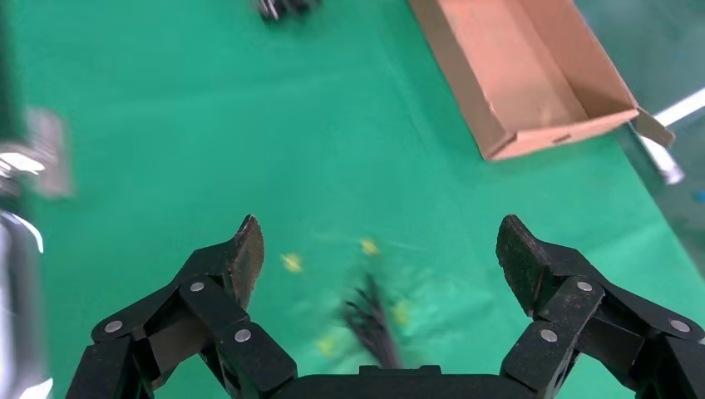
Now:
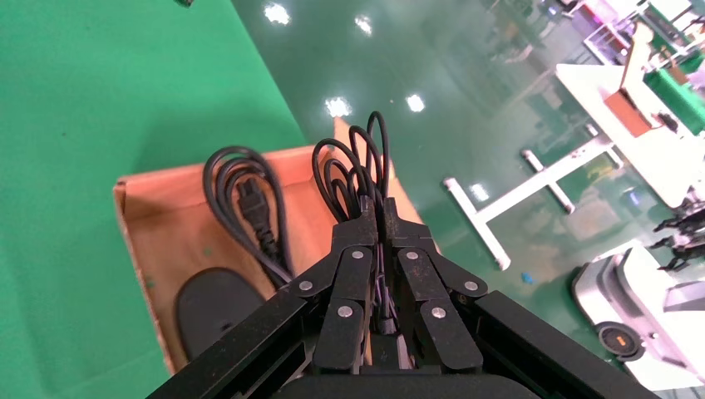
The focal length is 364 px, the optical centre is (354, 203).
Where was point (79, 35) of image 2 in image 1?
out of view
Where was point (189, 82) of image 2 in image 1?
out of view
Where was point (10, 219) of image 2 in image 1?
out of view
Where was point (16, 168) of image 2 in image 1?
out of view
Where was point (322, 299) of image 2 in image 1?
on the gripper
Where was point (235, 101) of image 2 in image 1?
out of view
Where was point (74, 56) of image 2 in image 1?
out of view
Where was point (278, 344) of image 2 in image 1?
on the gripper
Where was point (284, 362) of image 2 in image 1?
on the gripper
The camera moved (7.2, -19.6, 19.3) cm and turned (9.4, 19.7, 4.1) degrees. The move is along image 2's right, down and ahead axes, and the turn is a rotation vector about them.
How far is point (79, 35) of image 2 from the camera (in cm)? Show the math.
Match in image 1: out of view, so can't triangulate
Estimated depth ~ 36.0 cm
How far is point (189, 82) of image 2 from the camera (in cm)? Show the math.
Match in image 1: out of view, so can't triangulate
Estimated depth ~ 40.6 cm
